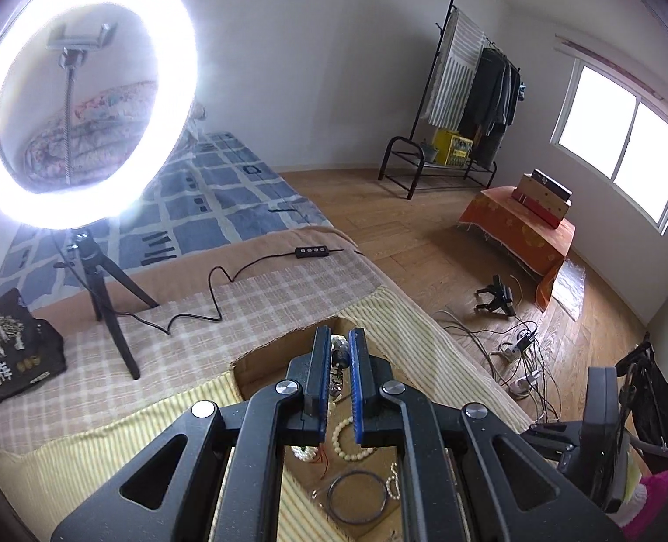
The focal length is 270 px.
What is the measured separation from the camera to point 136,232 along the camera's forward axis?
0.51 metres

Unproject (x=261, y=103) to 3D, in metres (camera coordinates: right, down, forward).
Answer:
(-0.427, -0.972, 1.306)

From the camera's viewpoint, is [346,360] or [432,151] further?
[432,151]

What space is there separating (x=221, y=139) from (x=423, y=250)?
3.775 ft

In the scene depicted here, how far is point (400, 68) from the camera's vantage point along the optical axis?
158.4 centimetres

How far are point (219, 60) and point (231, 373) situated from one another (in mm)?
1492

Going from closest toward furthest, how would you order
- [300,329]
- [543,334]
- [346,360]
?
[346,360] → [300,329] → [543,334]

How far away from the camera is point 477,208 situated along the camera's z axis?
56.79 inches

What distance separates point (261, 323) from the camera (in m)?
0.40

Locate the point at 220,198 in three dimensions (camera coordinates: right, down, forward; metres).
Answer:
(-0.318, -0.201, 0.691)

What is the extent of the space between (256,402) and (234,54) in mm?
1591

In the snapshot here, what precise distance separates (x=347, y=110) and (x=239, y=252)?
159.7cm

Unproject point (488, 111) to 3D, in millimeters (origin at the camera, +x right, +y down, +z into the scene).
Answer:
(1197, -1240, 1565)

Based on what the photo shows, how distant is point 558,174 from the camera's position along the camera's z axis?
81.60 inches

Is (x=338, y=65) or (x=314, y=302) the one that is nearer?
(x=314, y=302)

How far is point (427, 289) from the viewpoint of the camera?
1.07 meters

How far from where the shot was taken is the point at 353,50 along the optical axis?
4.351ft

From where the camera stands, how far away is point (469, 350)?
2.801ft

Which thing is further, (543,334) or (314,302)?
(543,334)

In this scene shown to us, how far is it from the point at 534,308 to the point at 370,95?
5.767ft

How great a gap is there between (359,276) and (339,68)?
157.4 cm

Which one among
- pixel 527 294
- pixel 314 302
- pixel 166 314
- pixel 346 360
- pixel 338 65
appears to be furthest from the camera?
pixel 338 65

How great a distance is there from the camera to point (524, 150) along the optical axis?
7.387 ft
